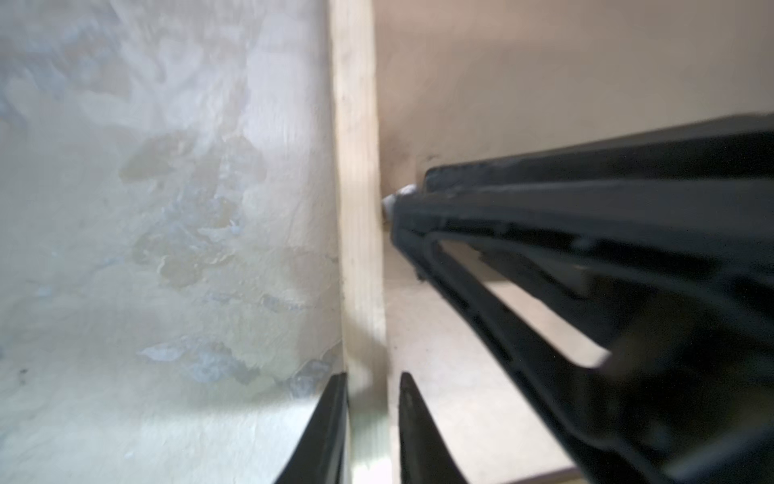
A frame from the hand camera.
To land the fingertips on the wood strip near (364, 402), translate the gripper 0.1 inches to the left, 0.1 inches down and 0.1 inches back.
